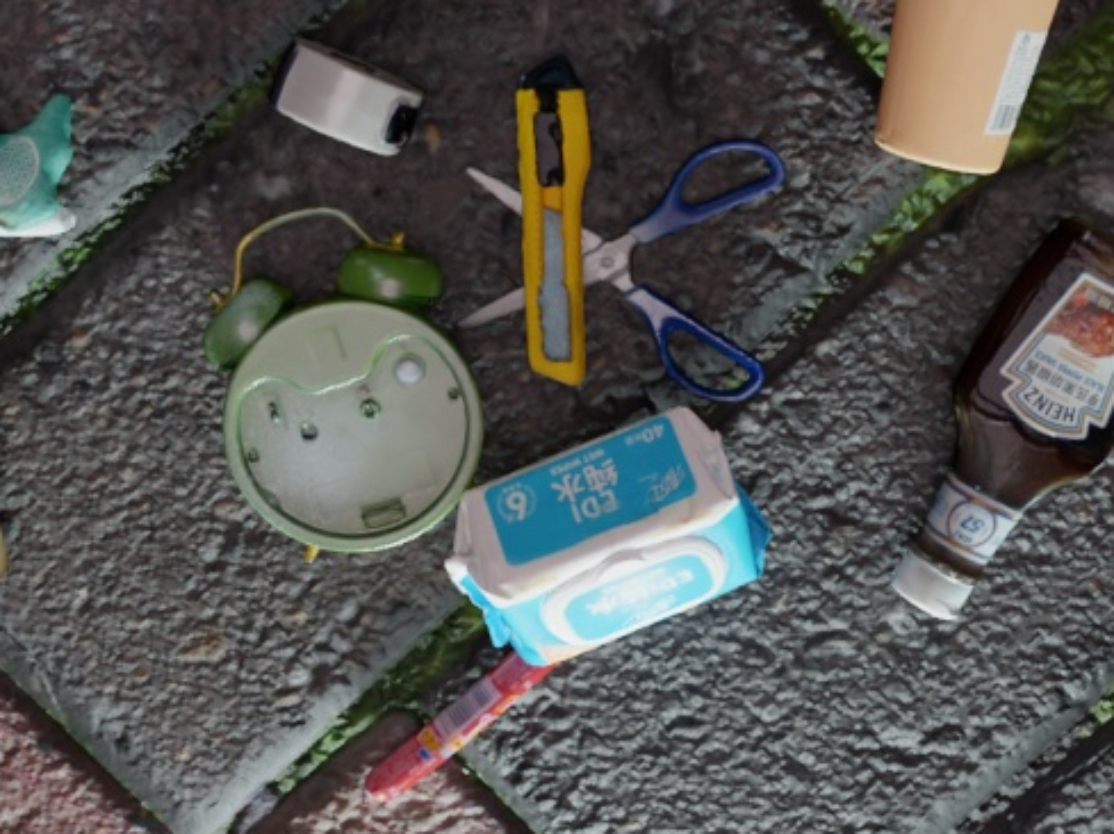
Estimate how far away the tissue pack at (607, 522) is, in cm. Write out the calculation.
Edge pixels: (454, 585), (730, 468)
Actual size parallel to the image plane ≈ 13.7 cm
Size in the image = √((730 − 454)² + (585 − 468)²) = 300 px
Focal length ≈ 2090 px
Distance = focal length × actual size / size in the image = 2090 × 13.7 / 300 = 95.4 cm
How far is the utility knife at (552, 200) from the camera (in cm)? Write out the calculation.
Edge pixels: (552, 56), (552, 380)
Actual size parallel to the image plane ≈ 14.8 cm
Size in the image = 380 − 56 = 324 px
Distance = focal length × actual size / size in the image = 2090 × 14.8 / 324 = 95.5 cm
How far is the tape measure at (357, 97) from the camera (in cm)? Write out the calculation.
Edge pixels: (281, 72), (414, 131)
Actual size parallel to the image plane ≈ 6.4 cm
Size in the image = √((414 − 281)² + (131 − 72)²) = 145 px
Distance = focal length × actual size / size in the image = 2090 × 6.4 / 145 = 92.2 cm
